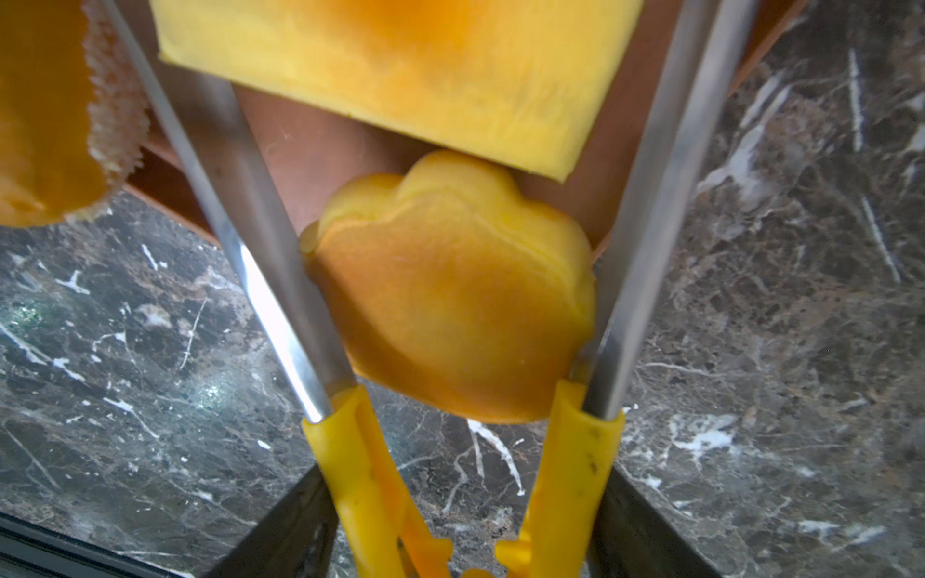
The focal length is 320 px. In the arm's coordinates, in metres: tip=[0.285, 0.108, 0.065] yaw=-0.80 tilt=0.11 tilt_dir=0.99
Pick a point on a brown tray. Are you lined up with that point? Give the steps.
Brown tray: at (319, 149)
Spot straight below the gripper: (466, 360)
Error right in the picture ≈ -0.052 m
Error up in the picture ≈ 0.083 m
Picture right, in the arm's axes = (cos(yaw), sin(yaw)) = (cos(-0.80), sin(-0.80)) = (0.697, -0.717)
Picture up, in the arm's axes = (-sin(yaw), cos(yaw)) = (0.717, 0.697)
Move = error right × picture right + error up × picture up = -0.052 × (0.697, -0.717) + 0.083 × (0.717, 0.697) = (0.023, 0.095) m
New position = tip + move = (0.285, 0.108) + (0.023, 0.095) = (0.308, 0.203) m
Length of the move = √(0.023² + 0.095²) = 0.098 m
Lined up (within 0.02 m)? 0.098 ≥ 0.02, so no
